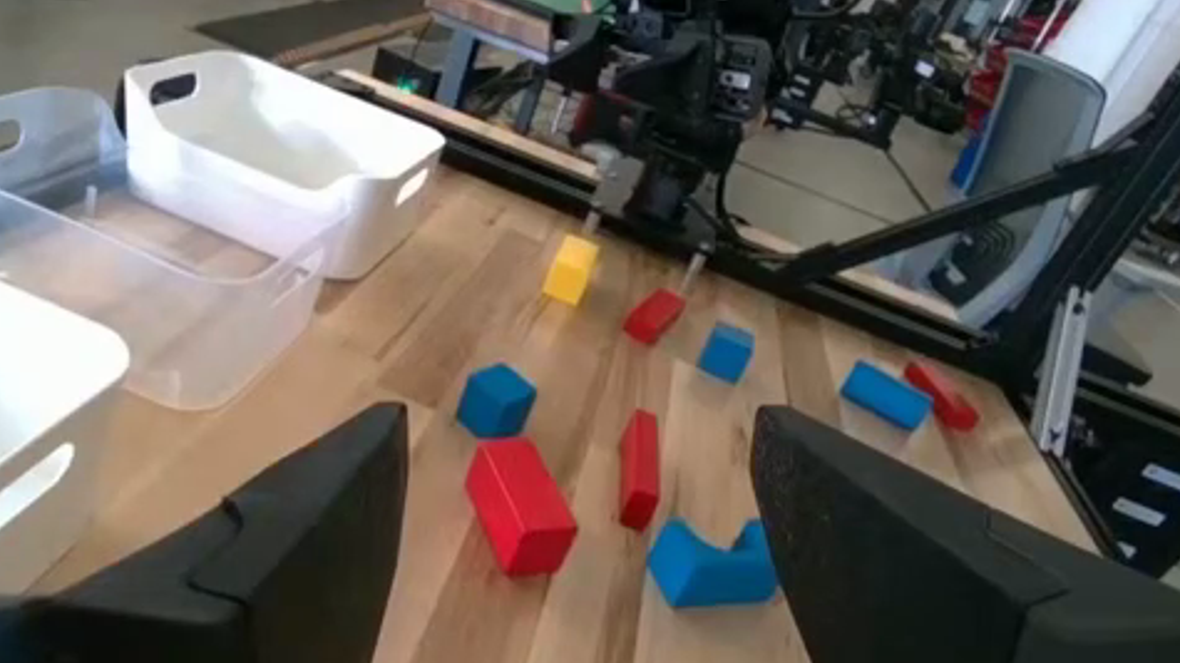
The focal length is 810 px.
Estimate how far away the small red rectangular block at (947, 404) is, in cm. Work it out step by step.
True size ≈ 7.2 cm
Opposite edges: (913, 364), (968, 428)
Size in the image = √((968 - 913)² + (428 - 364)²) = 84 px
Depth = focal length · true size / size in the image = 810 · 7.2 / 84 = 69.4 cm
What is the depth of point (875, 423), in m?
0.61
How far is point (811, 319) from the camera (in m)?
0.75
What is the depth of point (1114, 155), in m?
0.67
